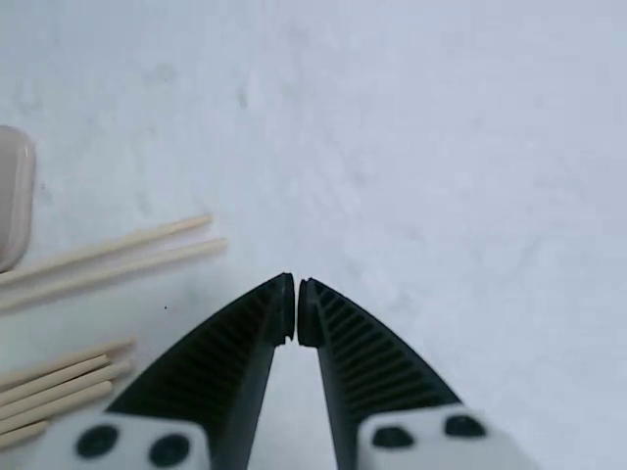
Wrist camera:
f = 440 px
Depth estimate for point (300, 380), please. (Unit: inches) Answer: 7 in from the camera.
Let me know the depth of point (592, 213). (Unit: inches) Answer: Approximately 8 in.
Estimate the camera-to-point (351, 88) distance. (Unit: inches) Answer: Looks like 8 in.
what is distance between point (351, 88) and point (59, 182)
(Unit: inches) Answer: Around 6 in.
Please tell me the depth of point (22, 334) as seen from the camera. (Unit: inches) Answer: Close to 8 in.
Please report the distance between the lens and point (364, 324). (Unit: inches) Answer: 4 in or so.
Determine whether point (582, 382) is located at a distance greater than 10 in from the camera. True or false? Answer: false
